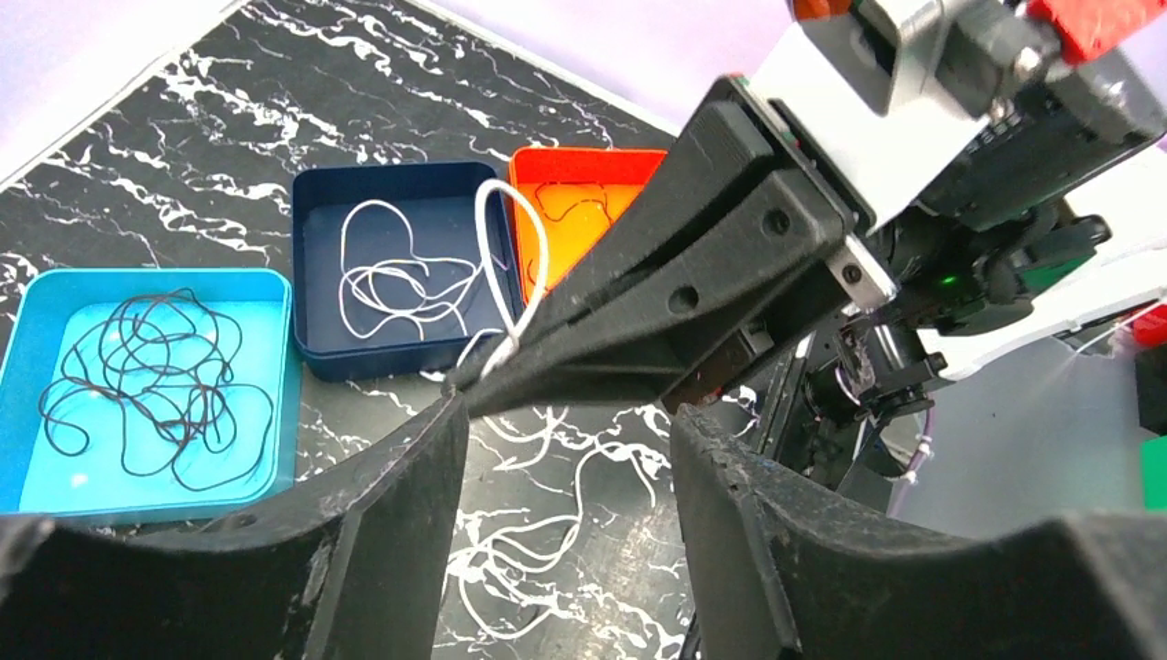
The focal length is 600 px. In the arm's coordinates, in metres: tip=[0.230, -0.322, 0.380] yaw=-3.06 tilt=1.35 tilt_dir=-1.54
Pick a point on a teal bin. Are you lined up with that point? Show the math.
Teal bin: pixel (284, 411)
Where the gripper would land if lowered vertically: (474, 560)
Offset right in the image ≈ -0.152 m
Offset up in the image ≈ 0.099 m
Image right, in the arm's axes = (cos(yaw), sin(yaw)) = (cos(-3.06), sin(-3.06)) = (-0.997, -0.082)
Image up, in the arm's axes = (-sin(yaw), cos(yaw)) = (0.082, -0.997)
Move = offset right × image right + offset up × image up = -0.152 × (-0.997, -0.082) + 0.099 × (0.082, -0.997) = (0.160, -0.086) m
Goal = tip + move = (0.230, -0.322) + (0.160, -0.086) = (0.390, -0.408) m
Distance to move = √(0.160² + (-0.086)²) = 0.182 m
Lined up (within 0.02 m)? 0.182 ≥ 0.02, so no
